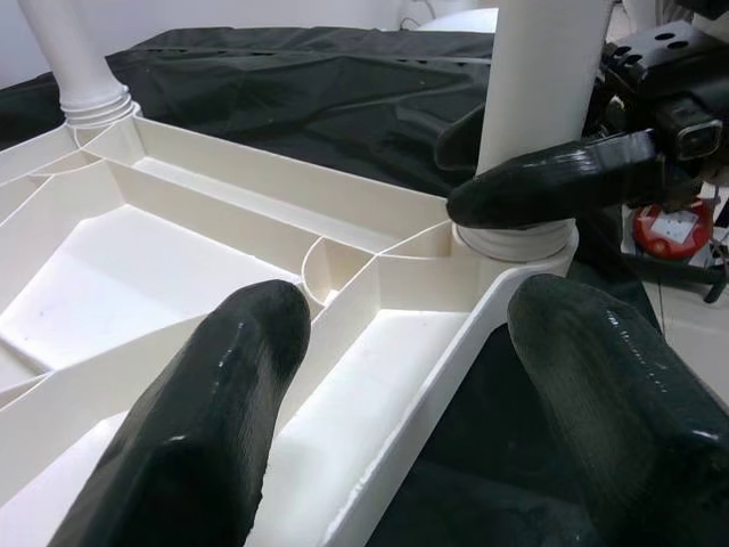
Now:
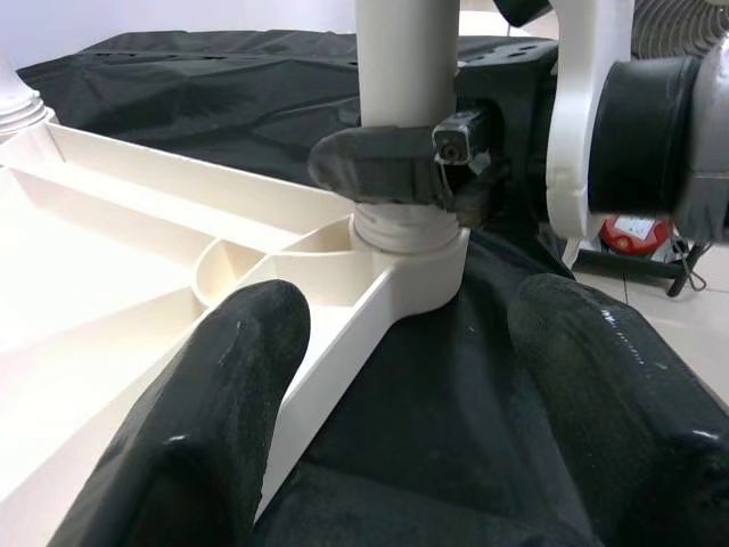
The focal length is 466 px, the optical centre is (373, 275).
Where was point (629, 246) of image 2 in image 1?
[666, 250]
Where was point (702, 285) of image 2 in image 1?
out of view
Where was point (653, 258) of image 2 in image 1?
[691, 262]
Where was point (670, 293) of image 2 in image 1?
[707, 299]
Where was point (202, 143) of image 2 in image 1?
[258, 136]
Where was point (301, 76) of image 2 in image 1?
[354, 73]
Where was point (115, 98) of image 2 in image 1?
[173, 92]
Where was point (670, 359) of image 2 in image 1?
on the gripper
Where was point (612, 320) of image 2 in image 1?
on the gripper
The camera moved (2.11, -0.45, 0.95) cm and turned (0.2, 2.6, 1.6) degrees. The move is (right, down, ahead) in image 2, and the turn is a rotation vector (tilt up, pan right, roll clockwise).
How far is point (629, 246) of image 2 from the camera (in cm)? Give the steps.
Same point in image 1: (666, 250)
Lens distortion: small
With the camera's turn undone = (666, 250) rotated by (-0.2, -2.6, -1.6) degrees = (636, 245)
Shift in x = 636 - 629 = 7 px, too small to triangulate
Depth ~ 108.1 cm
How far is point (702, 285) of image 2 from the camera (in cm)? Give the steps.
Same point in image 1: out of view, so can't triangulate
Depth ~ 110.9 cm
